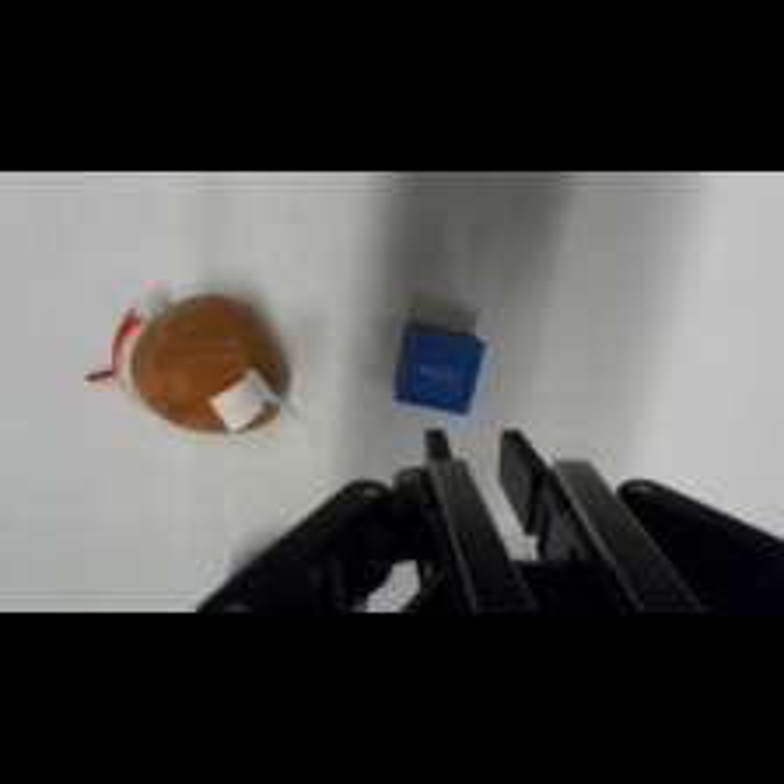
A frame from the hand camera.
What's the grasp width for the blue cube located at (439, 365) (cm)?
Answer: 5.2 centimetres
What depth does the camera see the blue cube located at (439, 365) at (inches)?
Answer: 11.8 inches
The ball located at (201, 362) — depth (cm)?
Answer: 27.4 centimetres
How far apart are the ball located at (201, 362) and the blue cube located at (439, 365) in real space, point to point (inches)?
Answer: 6.2 inches
